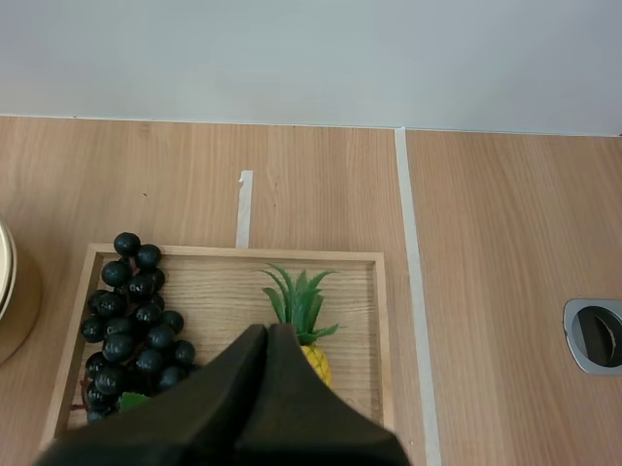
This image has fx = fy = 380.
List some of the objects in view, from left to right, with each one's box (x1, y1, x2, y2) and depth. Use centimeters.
beige round container: [0, 219, 41, 364]; 29.3 cm
beige round container: [0, 218, 13, 311]; 27.0 cm
wooden tray: [42, 245, 394, 445]; 33.3 cm
black grape bunch: [77, 232, 197, 422]; 26.8 cm
yellow toy pineapple: [262, 264, 338, 387]; 27.9 cm

